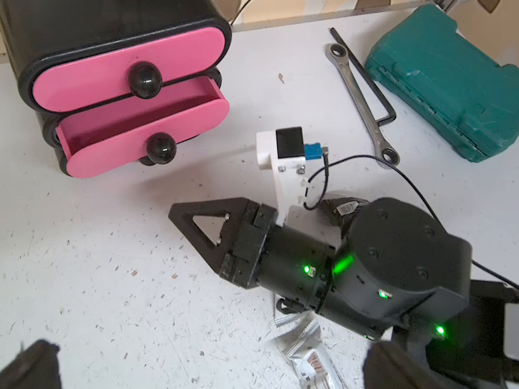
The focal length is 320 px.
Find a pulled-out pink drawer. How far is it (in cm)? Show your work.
Location: (106, 135)
Endpoints: (63, 151), (224, 98)
Apparent size = √((224 − 63)² + (151 − 98)²) = 169 px
Real size ≈ 17.6 cm
Depth = focal length × real size ÷ apparent size = 320 × 17.6 ÷ 169 = 33.3 cm
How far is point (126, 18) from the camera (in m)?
0.278
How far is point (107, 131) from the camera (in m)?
0.328
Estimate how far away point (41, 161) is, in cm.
40.0
